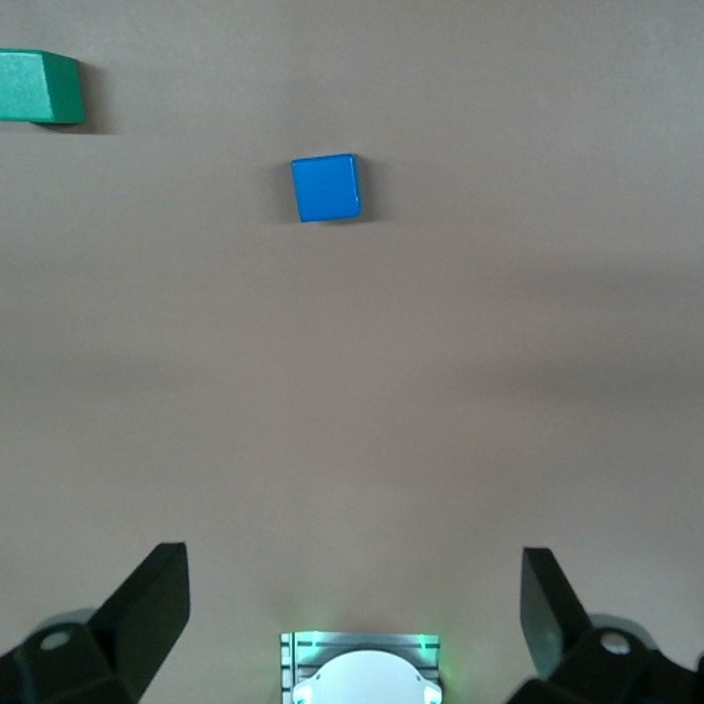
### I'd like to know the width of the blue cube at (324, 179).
It's about 5.0 cm across.

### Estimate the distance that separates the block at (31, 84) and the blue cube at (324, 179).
Looks like 22.7 cm.

